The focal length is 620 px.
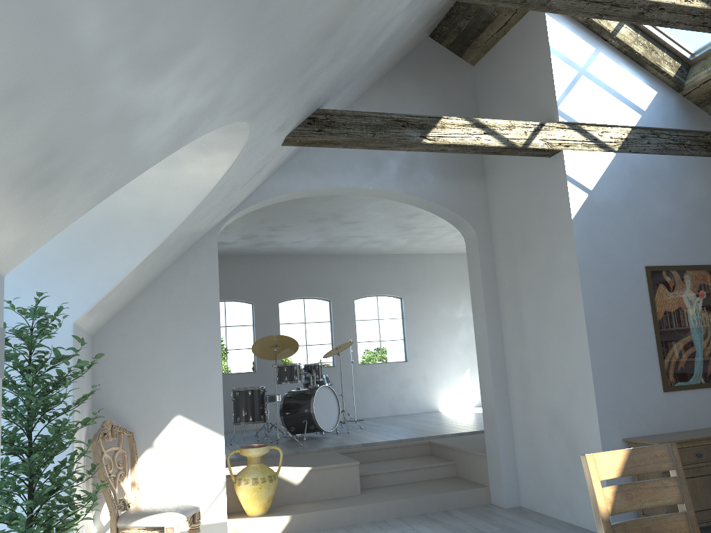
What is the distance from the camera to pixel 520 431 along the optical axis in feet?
19.2

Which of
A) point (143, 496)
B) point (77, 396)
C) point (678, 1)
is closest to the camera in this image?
point (678, 1)

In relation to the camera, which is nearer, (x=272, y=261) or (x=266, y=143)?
(x=266, y=143)

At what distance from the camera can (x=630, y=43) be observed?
17.9ft

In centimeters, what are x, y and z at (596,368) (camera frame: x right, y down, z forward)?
(191, 81, 488)

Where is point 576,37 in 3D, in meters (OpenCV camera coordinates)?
(1.95, -2.01, 5.42)

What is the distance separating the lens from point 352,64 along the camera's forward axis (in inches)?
165

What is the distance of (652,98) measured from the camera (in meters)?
5.56

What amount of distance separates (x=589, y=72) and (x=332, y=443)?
16.5 ft

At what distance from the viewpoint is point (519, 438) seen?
587cm

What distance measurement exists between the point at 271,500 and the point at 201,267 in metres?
2.19

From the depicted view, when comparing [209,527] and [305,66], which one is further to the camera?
[209,527]

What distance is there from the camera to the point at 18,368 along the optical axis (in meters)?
3.30

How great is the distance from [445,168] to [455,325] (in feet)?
19.4

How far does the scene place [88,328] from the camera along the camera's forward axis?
4.51m

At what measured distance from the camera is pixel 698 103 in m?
5.67

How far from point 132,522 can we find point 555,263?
3875 millimetres

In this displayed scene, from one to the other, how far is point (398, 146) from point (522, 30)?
194cm

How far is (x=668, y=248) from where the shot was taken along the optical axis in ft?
17.4

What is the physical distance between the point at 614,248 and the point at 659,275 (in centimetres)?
48

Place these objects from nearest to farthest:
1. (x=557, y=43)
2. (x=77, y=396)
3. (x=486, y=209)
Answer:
(x=77, y=396), (x=557, y=43), (x=486, y=209)

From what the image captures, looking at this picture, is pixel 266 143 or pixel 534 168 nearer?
pixel 266 143

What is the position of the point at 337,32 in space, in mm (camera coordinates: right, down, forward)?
(-89, -1174, 3095)
